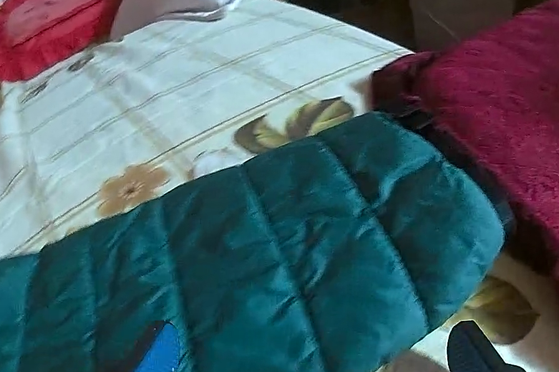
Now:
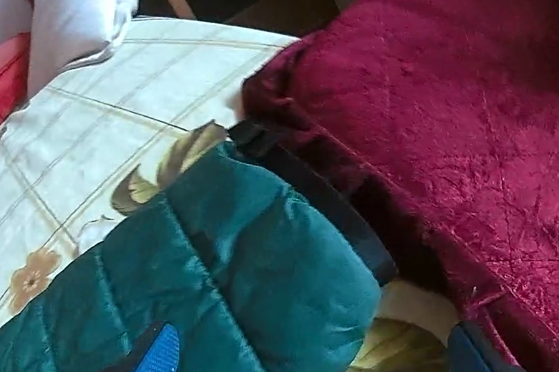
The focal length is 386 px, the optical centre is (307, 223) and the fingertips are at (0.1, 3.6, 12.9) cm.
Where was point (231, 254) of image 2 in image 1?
[390, 193]
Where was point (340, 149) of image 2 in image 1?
[461, 145]
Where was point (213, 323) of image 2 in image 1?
[370, 241]
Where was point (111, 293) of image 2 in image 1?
[260, 205]
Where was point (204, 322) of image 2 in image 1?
[362, 240]
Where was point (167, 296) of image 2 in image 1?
[323, 216]
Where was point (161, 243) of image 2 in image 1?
[321, 174]
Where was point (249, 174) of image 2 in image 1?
[409, 138]
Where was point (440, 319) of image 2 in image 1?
[526, 283]
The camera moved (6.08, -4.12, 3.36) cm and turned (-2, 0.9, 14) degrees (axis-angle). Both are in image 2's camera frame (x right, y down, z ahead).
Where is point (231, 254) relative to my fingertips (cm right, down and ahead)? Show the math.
In image 1: (390, 193)
Lens distortion: small
Without the rotation = (390, 193) rotated by (2, -0.9, -14) degrees = (373, 161)
Disparity in x = 373 − 231 = 142 px
Pixels from centre = 373 − 307 = 66 px
Depth = (focal length × move right − pixels from centre × move ahead) / disparity = (386 × 6.08 − 66 × 3.36) / 142 = (2346.88 − 221.76) / 142 = 2125.12 / 142 = 15.0 cm
Right of the camera = (x − centre x) × depth / focal length = (231 − 307) × 15.0 / 386 = -3.0 cm
Down from the camera = (y − centre y) × depth / focal length = (254 − 223) × 15.0 / 386 = 1.2 cm
From the fingertips = (right, down, depth) − fingertips = (-3.0, 1.2, 15.0) − (0.1, 3.6, 12.9) = (-3.1, -2.4, 2.1) cm
Would closing now pinch that exact spot? no
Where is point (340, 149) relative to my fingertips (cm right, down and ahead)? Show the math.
In image 1: (461, 145)
Lens distortion: too large to triangulate
Depth by eye ≈ 18.9 cm
Right of the camera = (x − centre x) × depth / focal length = (340 − 307) × 18.9 / 386 = 1.6 cm
Down from the camera = (y − centre y) × depth / focal length = (149 − 223) × 18.9 / 386 = -3.6 cm
From the fingertips = (right, down, depth) − fingertips = (1.6, -3.6, 18.9) − (0.1, 3.6, 12.9) = (1.5, -7.2, 6.0) cm
Would closing now pinch that exact spot? no
